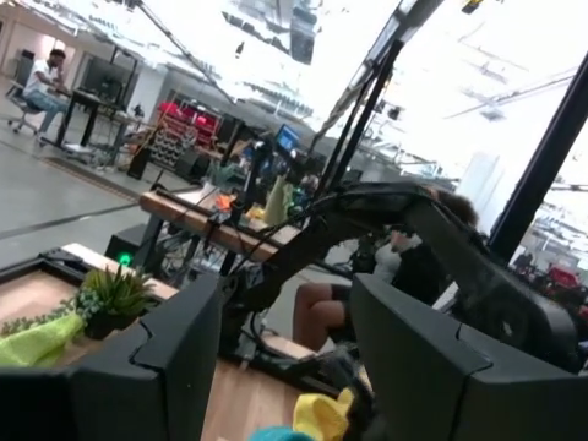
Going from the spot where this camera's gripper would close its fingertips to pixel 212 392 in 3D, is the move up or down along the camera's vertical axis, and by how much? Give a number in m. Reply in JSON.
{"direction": "down", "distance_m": 0.245}

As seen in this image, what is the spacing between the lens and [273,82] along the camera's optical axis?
5131mm

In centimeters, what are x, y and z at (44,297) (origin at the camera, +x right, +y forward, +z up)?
(-41.6, 62.3, -12.8)

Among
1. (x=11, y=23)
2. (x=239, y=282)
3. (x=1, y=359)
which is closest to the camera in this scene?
(x=1, y=359)

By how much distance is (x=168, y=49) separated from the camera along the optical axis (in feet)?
17.001

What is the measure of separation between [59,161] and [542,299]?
567.2 centimetres

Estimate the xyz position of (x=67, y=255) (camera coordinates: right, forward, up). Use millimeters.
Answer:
(-459, 764, -71)

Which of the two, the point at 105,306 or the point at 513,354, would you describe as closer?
the point at 513,354

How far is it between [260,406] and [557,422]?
0.641 meters

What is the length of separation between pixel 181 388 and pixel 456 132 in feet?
17.064

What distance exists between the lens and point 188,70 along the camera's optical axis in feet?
17.222

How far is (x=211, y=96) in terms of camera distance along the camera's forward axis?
17.389ft

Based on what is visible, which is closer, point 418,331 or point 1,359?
point 418,331

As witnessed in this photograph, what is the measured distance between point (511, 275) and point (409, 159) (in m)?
4.713

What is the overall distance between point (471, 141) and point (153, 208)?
161.71 inches

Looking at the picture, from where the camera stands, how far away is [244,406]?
601 mm

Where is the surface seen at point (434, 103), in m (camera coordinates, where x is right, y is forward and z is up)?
(1.634, 4.832, 1.375)

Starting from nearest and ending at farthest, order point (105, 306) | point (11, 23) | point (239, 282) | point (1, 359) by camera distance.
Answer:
point (1, 359) → point (105, 306) → point (239, 282) → point (11, 23)

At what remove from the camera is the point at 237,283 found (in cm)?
72.2

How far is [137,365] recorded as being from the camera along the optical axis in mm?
57

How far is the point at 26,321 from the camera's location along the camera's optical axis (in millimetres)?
530

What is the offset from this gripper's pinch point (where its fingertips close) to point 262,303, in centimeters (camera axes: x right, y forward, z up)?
(-5.8, 61.0, -13.0)

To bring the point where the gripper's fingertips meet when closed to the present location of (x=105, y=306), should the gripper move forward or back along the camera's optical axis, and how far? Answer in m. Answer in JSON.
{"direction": "forward", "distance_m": 0.449}

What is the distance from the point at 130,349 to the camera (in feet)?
0.202

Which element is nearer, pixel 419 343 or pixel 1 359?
pixel 419 343

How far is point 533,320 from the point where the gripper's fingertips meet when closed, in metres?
0.366

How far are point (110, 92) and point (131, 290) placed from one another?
208.69 inches
